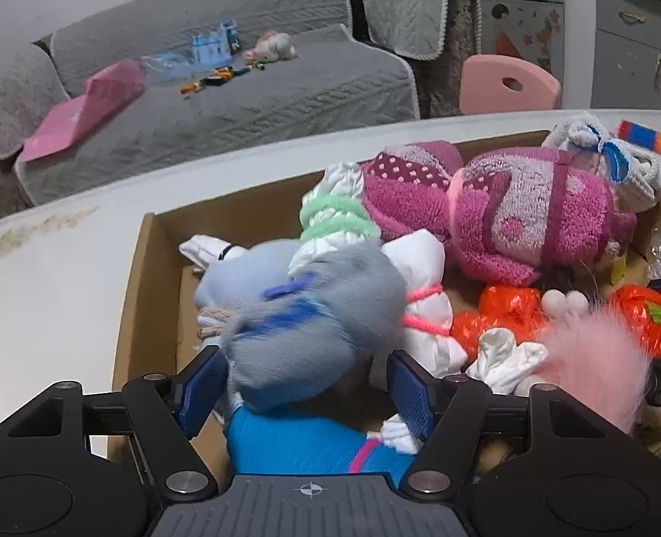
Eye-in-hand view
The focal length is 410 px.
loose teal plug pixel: Not in the image
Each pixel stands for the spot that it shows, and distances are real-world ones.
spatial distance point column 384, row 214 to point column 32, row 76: 146.9 cm
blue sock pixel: column 312, row 448
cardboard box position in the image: column 131, row 311
